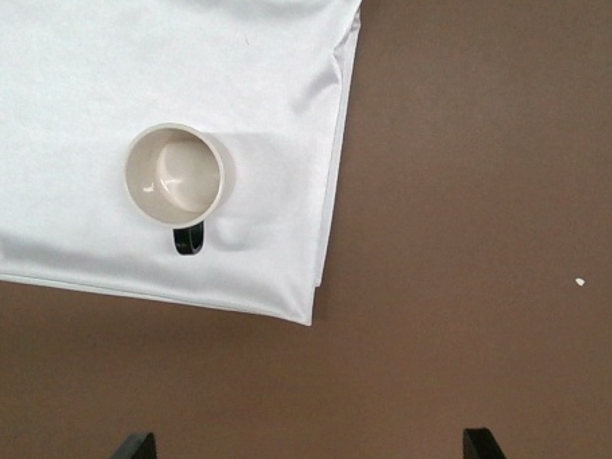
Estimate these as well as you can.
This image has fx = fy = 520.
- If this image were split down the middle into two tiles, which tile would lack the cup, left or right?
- right
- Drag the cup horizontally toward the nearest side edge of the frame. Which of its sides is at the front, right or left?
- left
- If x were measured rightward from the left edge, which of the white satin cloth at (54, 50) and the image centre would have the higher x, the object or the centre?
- the centre
